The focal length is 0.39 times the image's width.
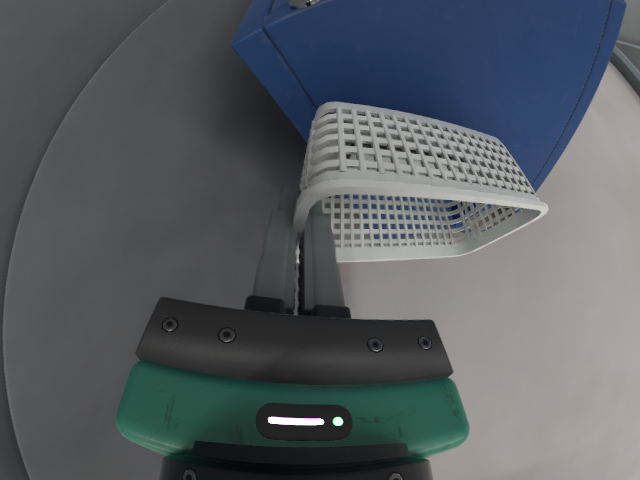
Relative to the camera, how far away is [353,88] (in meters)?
0.144

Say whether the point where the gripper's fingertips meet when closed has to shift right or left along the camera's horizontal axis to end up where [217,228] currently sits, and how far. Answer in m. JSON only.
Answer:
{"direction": "left", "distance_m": 0.074}

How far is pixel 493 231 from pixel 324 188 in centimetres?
15.7

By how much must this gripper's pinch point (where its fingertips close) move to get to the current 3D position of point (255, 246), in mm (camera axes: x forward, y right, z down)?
(86, -53, 35)

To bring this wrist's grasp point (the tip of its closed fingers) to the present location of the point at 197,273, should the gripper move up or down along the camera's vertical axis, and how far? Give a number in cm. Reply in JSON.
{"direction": "down", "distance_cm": 5.4}

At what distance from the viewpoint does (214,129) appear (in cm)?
21.3

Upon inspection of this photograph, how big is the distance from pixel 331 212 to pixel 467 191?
0.353 ft

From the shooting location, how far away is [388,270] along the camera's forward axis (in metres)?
0.446

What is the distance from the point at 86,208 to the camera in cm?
9.6

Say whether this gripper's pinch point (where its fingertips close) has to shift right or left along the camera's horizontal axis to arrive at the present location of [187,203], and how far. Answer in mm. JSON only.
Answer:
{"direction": "left", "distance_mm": 89}

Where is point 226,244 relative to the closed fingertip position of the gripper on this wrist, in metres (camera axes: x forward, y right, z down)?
(0.045, -0.069, 0.032)

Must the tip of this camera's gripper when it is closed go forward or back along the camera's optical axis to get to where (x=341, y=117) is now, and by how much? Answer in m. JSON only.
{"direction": "back", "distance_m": 0.059}

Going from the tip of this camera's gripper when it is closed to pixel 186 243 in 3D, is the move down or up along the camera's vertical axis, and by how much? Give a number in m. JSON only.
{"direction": "down", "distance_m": 0.031}

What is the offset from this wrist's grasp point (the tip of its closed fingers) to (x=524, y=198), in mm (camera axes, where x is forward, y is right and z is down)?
(-57, 129, 5)

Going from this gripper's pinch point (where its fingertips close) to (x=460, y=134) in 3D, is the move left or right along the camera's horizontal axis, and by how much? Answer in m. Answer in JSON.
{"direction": "right", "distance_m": 0.095}

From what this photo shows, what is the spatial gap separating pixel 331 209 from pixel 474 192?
0.110 metres

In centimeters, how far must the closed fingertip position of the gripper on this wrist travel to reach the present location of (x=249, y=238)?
10.1

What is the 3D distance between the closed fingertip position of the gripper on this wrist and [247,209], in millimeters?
103

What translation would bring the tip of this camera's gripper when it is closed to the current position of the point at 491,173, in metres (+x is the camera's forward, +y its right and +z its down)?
(-0.055, 0.106, -0.007)

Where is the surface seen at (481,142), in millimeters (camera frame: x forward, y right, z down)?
(125, 100, -60)
